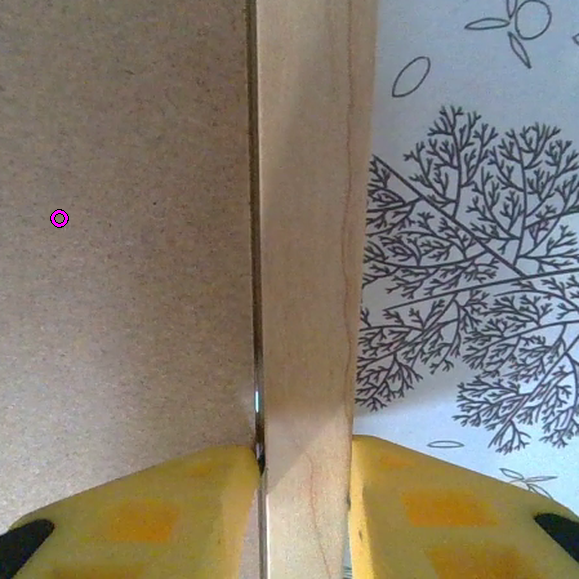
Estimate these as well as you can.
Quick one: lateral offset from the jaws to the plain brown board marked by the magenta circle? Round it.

My estimate is 4 cm left.

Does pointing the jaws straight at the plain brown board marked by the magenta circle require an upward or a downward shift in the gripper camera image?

Shift up, then it points at the plain brown board marked by the magenta circle.

